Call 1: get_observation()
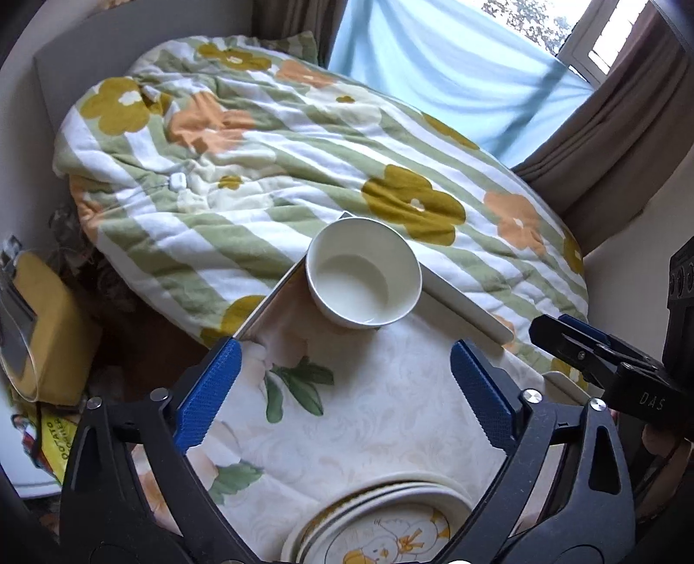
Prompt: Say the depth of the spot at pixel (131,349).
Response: 71.1 centimetres

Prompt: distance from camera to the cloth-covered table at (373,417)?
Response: 22.6 centimetres

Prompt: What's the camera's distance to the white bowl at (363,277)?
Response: 29.5 centimetres

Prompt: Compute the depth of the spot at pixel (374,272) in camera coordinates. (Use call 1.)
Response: 29.8 centimetres

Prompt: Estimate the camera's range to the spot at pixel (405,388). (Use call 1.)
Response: 25.0 centimetres

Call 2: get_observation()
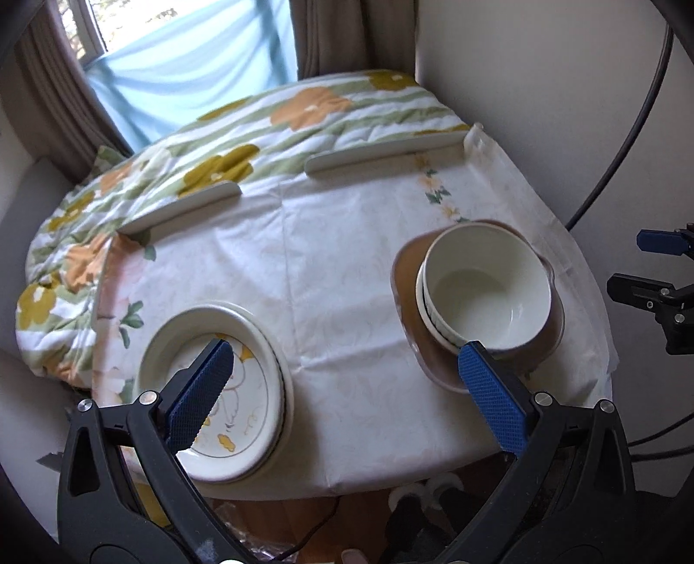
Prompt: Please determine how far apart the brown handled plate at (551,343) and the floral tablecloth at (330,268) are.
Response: 22.8 centimetres

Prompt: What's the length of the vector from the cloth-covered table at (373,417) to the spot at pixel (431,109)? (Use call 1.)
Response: 124.8 centimetres

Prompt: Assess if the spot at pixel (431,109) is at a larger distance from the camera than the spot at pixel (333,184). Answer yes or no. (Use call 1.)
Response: Yes

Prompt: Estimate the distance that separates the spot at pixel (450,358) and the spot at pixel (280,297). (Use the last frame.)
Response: 18.1 centimetres

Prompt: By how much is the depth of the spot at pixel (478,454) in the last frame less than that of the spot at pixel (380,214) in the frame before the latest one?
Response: 43.3 centimetres

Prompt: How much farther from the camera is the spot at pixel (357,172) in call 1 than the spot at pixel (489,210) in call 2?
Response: 34.2 centimetres

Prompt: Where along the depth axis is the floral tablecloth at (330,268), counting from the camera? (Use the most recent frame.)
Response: 28.9 centimetres

